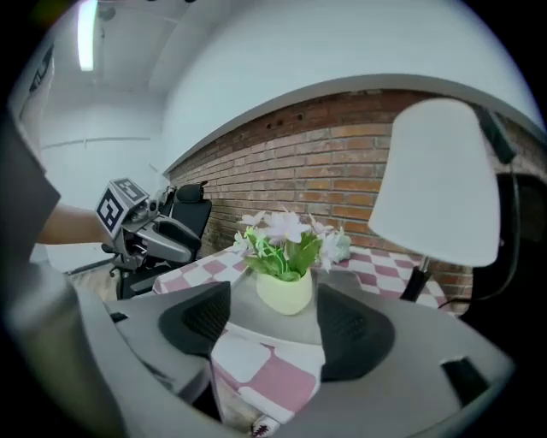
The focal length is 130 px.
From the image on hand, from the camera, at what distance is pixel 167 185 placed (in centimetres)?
186.6

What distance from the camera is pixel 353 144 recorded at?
0.435 metres

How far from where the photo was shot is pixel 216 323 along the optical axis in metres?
0.065

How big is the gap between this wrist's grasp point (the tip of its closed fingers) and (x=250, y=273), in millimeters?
273

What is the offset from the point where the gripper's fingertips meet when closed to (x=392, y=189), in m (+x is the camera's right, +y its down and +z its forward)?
(0.175, -0.093, 0.035)

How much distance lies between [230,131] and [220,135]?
80 mm

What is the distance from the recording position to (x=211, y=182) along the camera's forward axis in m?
1.048

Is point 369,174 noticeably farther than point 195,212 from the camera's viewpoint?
No

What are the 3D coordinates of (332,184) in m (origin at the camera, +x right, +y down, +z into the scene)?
(0.256, -0.146, 0.524)

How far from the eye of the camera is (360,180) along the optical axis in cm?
45.4

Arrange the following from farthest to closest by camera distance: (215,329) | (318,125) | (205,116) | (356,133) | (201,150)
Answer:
(201,150), (205,116), (318,125), (356,133), (215,329)

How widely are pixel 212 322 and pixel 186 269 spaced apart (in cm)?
40.7

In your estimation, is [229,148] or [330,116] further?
[229,148]

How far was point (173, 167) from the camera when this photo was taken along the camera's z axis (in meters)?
1.475

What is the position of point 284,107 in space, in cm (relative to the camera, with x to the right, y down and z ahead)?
(5.8, -57.8, 55.4)

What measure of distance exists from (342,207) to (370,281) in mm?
318

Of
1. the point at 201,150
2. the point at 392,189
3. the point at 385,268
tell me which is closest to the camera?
the point at 392,189

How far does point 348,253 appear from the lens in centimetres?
42.1

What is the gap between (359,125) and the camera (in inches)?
15.74

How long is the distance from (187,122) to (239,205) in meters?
0.995

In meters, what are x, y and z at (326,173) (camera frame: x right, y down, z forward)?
(0.233, -0.196, 0.528)

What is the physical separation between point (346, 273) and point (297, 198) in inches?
15.97

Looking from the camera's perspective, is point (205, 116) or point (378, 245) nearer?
point (378, 245)

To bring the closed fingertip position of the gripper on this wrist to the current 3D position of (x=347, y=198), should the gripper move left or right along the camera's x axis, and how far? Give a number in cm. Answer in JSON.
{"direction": "right", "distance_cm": 32.0}

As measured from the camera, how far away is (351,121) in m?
0.413

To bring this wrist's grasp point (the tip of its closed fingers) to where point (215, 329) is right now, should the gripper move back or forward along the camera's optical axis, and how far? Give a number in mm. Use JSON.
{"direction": "back", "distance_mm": 43}

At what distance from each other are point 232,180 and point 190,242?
73.9 cm
